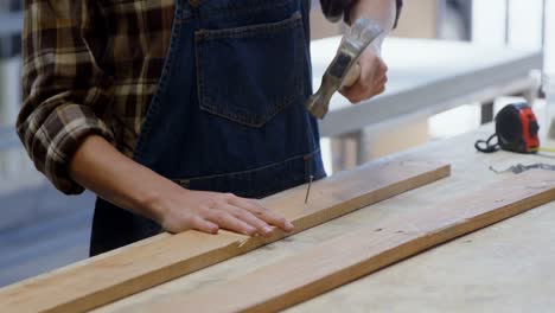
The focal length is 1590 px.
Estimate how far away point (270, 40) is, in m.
2.156
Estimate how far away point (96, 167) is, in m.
2.011
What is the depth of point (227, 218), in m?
1.942
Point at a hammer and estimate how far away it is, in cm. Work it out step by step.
Location: (344, 65)
Opposite edges: (313, 115), (371, 21)
Size in the image = √((371 - 313)² + (115 - 21)²) = 110 px
Physical size ≈ 13.8 cm
Depth = focal length · physical size / size in the image = 1590 · 13.8 / 110 = 199.5 cm
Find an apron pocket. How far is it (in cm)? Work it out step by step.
Location: (252, 70)
Opposite edges: (198, 93), (305, 46)
Size in the image = √((305 - 198)² + (93 - 46)²) = 117 px
Physical size ≈ 15.7 cm
Depth = focal length · physical size / size in the image = 1590 · 15.7 / 117 = 213.4 cm
